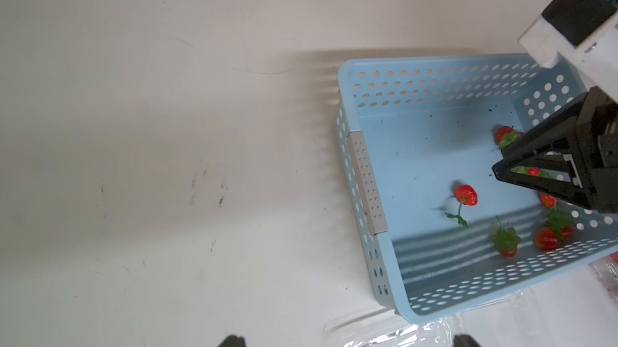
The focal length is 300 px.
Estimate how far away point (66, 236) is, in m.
0.238
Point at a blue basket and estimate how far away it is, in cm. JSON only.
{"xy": [423, 109], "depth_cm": 37.0}
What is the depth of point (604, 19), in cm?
18.3
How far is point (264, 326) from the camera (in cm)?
25.5
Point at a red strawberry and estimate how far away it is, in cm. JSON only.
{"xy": [546, 241], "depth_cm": 34.1}
